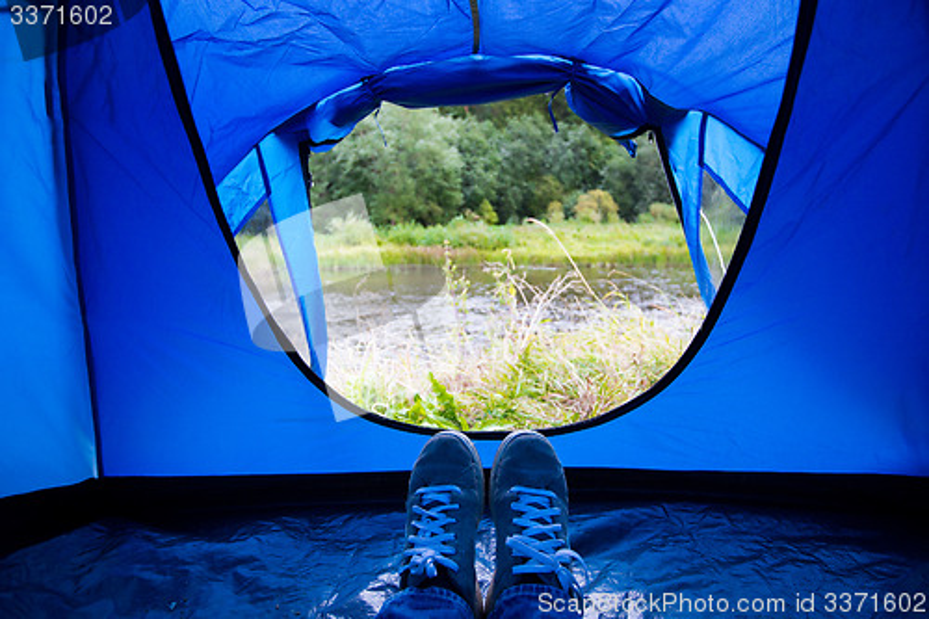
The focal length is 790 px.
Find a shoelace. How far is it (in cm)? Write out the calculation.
Position in the image: (543, 539)
Edges: (519, 486), (565, 590)
Size in pixels = √((565 - 519)² + (590 - 486)²) = 114 px
Physical size ≈ 14.5 cm
Distance from the camera = focal length × physical size / size in pixels = 790 × 14.5 / 114 = 100.5 cm
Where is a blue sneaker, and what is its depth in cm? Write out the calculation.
Position in the image: (444, 517)
Edges: (443, 588), (448, 432)
Size in pixels = √((448 - 443)² + (588 - 432)²) = 156 px
Physical size ≈ 20.6 cm
Distance from the camera = focal length × physical size / size in pixels = 790 × 20.6 / 156 = 104.3 cm
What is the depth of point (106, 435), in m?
1.198
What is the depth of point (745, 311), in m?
1.140
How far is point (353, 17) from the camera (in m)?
1.156
